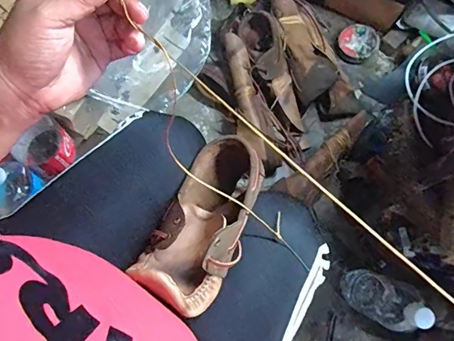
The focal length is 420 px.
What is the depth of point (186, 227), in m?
0.41
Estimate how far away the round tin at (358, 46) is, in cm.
96.7
